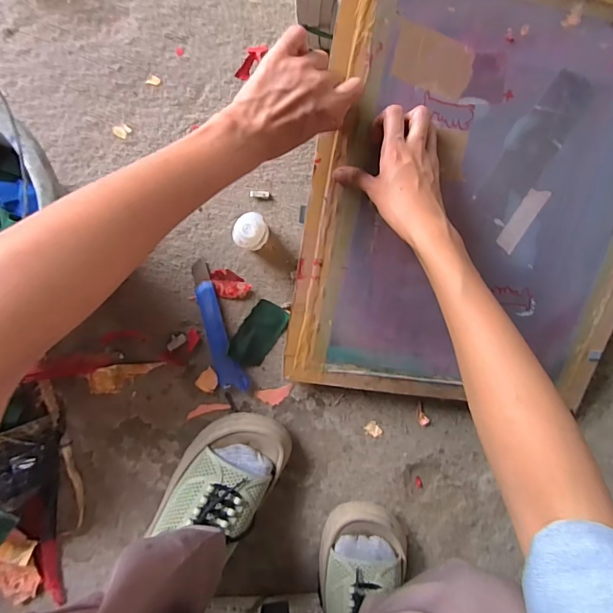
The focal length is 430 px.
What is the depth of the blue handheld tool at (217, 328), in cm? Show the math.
Edge pixels: (193, 264), (240, 394)
Physical size across the line of sight ~ 16.3 cm
Size in the image = sqrt((240 - 193)**2 + (394 - 264)**2) = 138 px
Depth = focal length * physical size / size in the image = 430 * 16.3 / 138 = 50.8 cm
